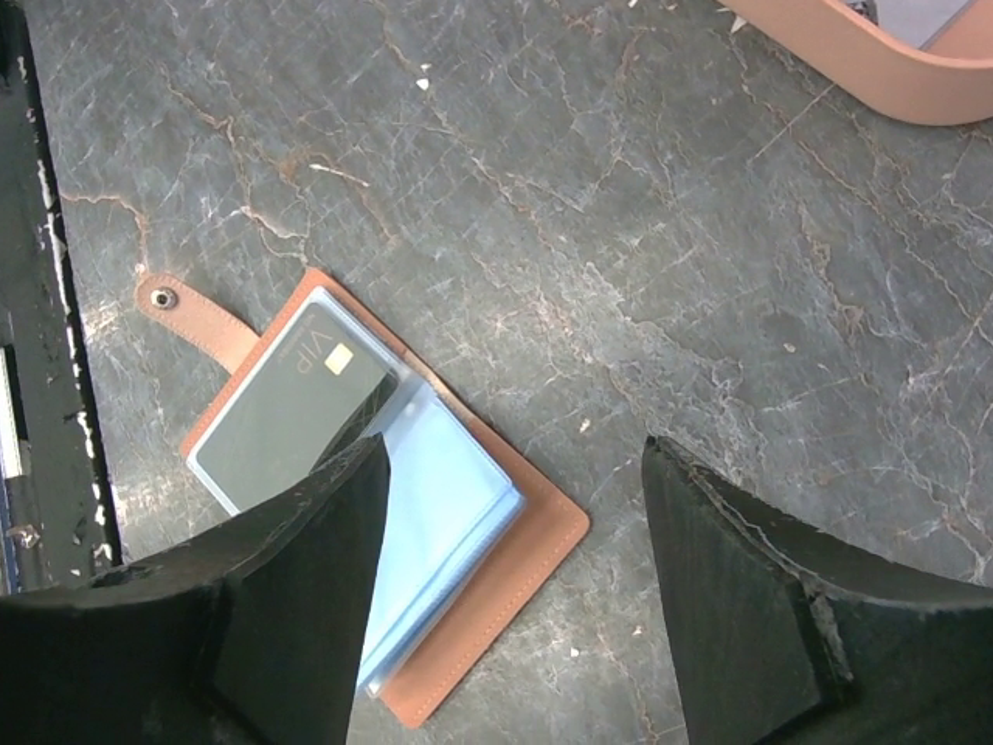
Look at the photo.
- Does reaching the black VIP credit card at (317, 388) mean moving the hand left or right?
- Left
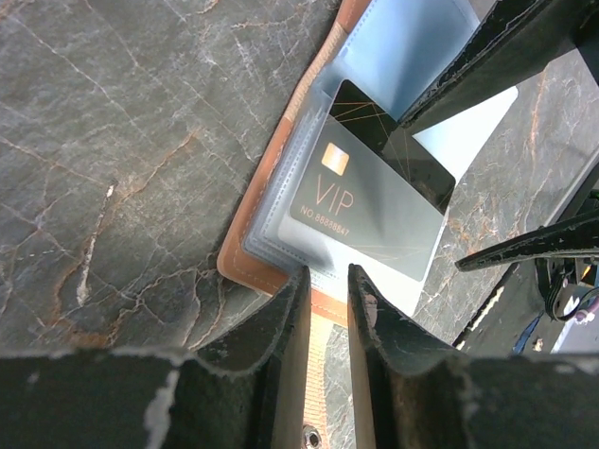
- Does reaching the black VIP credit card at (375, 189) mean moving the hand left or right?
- Right
